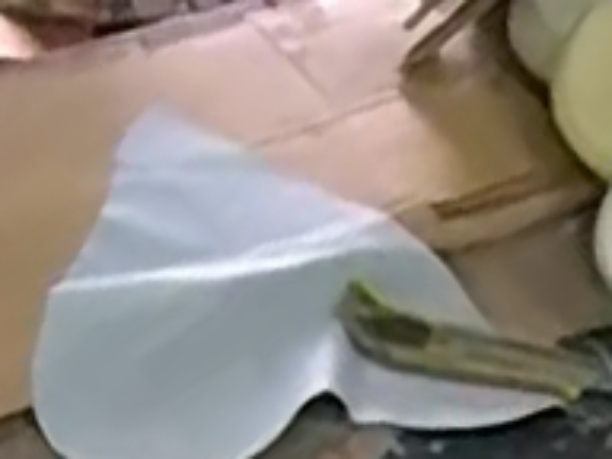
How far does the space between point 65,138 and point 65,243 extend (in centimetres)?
8.2

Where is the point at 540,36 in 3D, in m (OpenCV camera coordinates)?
(0.156, -0.129, 1.195)

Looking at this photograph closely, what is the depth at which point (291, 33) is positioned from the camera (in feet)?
3.990

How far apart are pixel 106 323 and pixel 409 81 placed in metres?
0.304

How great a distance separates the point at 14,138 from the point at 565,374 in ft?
1.194

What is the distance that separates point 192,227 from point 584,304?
0.763 ft

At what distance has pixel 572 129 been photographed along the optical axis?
1.086 m

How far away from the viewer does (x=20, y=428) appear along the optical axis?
95.9 cm

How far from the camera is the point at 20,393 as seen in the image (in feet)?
3.220

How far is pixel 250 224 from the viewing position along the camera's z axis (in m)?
1.048

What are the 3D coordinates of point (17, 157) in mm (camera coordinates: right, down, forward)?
(-177, -44, 1092)

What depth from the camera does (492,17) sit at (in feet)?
3.901

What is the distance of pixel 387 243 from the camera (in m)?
1.055

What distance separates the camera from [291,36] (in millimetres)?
1214

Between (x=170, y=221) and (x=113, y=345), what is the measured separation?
0.090 meters

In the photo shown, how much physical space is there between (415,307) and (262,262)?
0.298ft

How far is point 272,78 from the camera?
118.4 centimetres

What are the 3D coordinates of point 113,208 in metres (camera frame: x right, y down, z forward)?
(-0.113, -0.012, 1.042)

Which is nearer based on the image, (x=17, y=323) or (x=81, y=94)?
(x=17, y=323)

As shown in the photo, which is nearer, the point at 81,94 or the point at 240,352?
the point at 240,352
